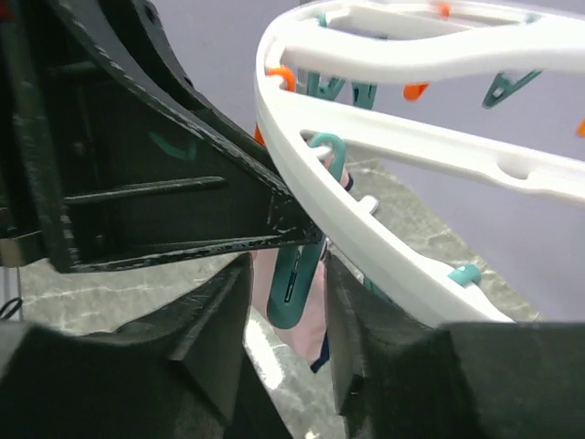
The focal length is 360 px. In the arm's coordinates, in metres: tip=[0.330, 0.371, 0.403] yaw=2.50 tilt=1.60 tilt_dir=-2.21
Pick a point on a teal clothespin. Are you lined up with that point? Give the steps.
Teal clothespin: pixel (293, 283)
Where the gripper would land if lowered vertically: (286, 262)
Error right in the picture ≈ 0.004 m
Error up in the picture ≈ -0.012 m
Picture right, in the arm's axes = (cos(yaw), sin(yaw)) = (cos(2.50), sin(2.50)) = (-0.801, 0.598)
Picture up, in the arm's axes = (-sin(yaw), cos(yaw)) = (-0.598, -0.801)
Move = error right * picture right + error up * picture up = 0.004 * (-0.801, 0.598) + (-0.012) * (-0.598, -0.801) = (0.004, 0.012) m
Goal = tip + move = (0.330, 0.371) + (0.004, 0.012) = (0.334, 0.383) m
Distance to move = sqrt(0.004^2 + 0.012^2) = 0.013 m
Lined up (within 0.02 m)? 0.013 < 0.02, so yes
